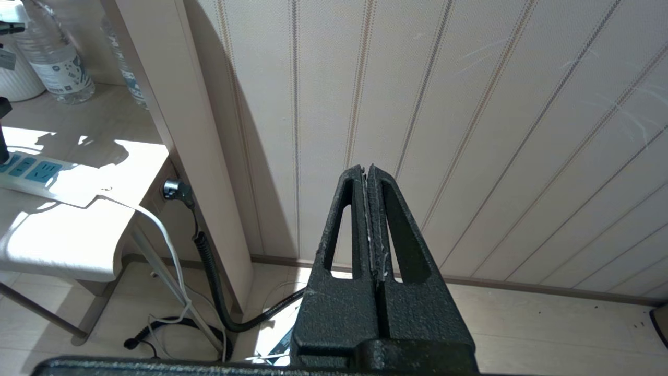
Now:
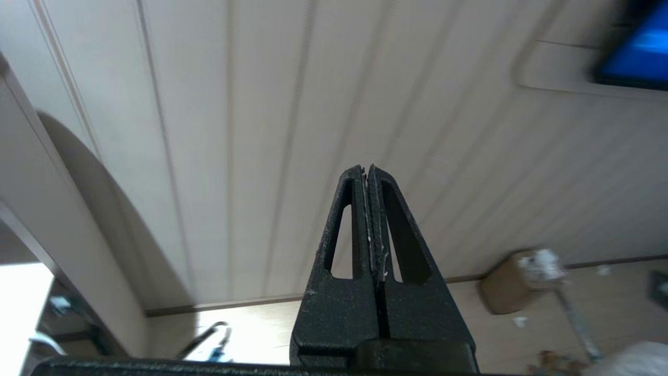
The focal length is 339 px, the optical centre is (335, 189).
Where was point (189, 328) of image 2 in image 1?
[289, 281]
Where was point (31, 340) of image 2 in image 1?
[136, 210]
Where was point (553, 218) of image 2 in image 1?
out of view
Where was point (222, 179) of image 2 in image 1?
[348, 91]
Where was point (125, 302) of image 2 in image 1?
[233, 234]
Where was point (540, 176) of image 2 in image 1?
out of view
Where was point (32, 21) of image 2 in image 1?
out of view
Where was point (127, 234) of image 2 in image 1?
[243, 156]
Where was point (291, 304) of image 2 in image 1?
hidden
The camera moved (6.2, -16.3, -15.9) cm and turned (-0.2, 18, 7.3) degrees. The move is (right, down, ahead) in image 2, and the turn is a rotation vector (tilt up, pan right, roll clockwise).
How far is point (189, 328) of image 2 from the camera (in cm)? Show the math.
Same point in image 1: (289, 281)
Lens distortion: small
Corrected for the turn = (289, 281) rotated by (0.2, -18, -7.3) degrees = (186, 301)
Disparity in y = 301 - 328 = -27 px
Pixels from centre = 301 - 189 = 112 px
Depth = (focal length * move down - pixels from centre * move ahead) / disparity = (339 * (-16.3) - 112 * (-15.9)) / (-27) = (-5525.7 - (-1780.8)) / (-27) = -3744.9 / (-27) = 138.7 cm
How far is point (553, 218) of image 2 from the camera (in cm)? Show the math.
Same point in image 1: out of view, so can't triangulate
Estimated depth: about 126.4 cm
